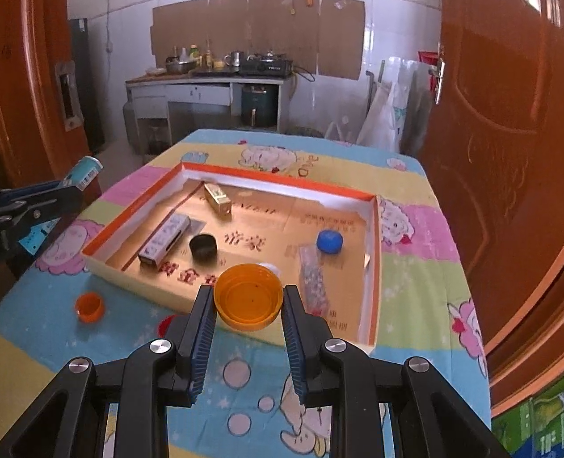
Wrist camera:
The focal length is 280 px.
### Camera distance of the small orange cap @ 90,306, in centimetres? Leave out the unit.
21.5

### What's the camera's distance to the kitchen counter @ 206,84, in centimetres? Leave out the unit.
158.0

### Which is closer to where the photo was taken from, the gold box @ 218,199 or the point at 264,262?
point at 264,262

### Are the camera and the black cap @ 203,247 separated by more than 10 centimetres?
Yes.

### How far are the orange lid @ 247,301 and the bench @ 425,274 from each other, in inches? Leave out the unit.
10.2

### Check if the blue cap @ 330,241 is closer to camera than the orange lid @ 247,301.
No.

